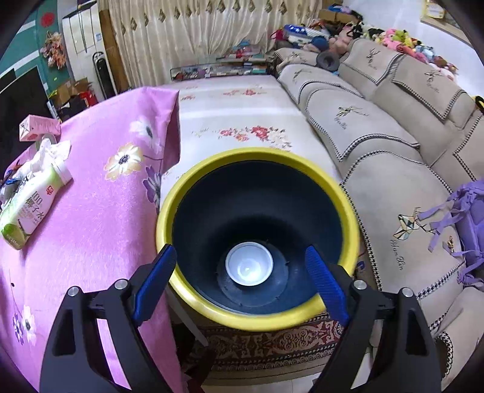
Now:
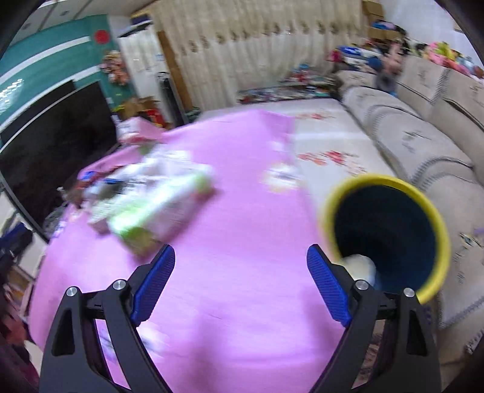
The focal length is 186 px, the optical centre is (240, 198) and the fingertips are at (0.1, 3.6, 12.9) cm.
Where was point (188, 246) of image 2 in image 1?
[41, 239]
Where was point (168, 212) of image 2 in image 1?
[28, 207]
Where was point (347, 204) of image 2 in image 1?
[210, 184]
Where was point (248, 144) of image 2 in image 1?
[114, 127]
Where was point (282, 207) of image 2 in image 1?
[110, 196]
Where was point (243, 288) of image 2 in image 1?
[66, 280]
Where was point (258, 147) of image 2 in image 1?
[118, 129]
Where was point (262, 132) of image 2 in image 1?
[131, 112]
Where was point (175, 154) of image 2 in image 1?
[58, 147]
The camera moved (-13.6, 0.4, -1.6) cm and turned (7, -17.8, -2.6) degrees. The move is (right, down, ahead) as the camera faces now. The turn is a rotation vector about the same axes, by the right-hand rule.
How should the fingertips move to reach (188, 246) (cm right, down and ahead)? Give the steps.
Match in image 1: (41, 239)
Lens distortion: too large to triangulate
Depth ≈ 20.9 cm
Right of the camera ≈ -6.2 cm
Down from the camera ≈ 5.7 cm
Offset = (right, down, depth) - fingertips = (-6.2, 5.7, 20.9) - (0.1, 3.6, 12.9) = (-6.3, 2.1, 8.0) cm
Between the fingers? no
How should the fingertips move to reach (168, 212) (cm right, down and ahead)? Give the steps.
Match in image 1: (28, 207)
Lens distortion: too large to triangulate
Depth ≈ 20.0 cm
Right of the camera ≈ -8.2 cm
Down from the camera ≈ 1.6 cm
Offset = (right, down, depth) - fingertips = (-8.2, 1.6, 20.0) - (0.1, 3.6, 12.9) = (-8.3, -2.0, 7.1) cm
Between the fingers? no
